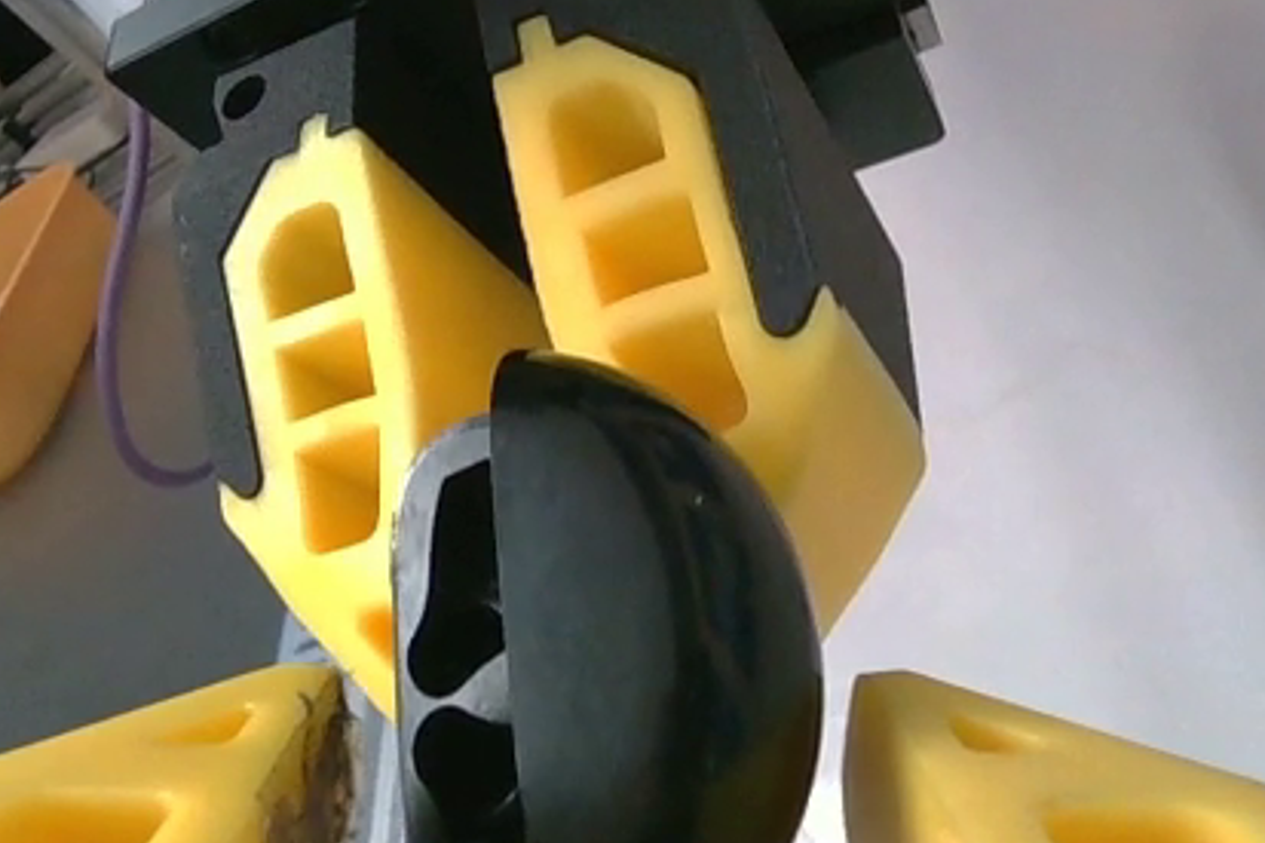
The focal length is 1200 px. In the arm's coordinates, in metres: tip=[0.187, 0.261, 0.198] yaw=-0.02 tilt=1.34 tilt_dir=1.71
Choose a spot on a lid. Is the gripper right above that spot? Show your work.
Lid: pixel (650, 724)
Going straight down, the gripper lands: below the image
Offset right in the image ≈ 0.014 m
Offset up in the image ≈ -0.010 m, after correcting for the viewing angle (in raw pixels, the point is above the landing spot)
Image right, in the arm's axes = (cos(yaw), sin(yaw)) = (cos(-0.02), sin(-0.02)) = (1.000, -0.020)
Image up, in the arm's axes = (-sin(yaw), cos(yaw)) = (0.020, 1.000)
Move = offset right * image right + offset up * image up = 0.014 * (1.000, -0.020) + (-0.010) * (0.020, 1.000) = (0.014, -0.010) m
Target = tip + move = (0.187, 0.261) + (0.014, -0.010) = (0.201, 0.251) m
Length of the move = sqrt(0.014^2 + (-0.010)^2) = 0.017 m
Lined up (within 0.02 m)? 0.017 < 0.02, so yes
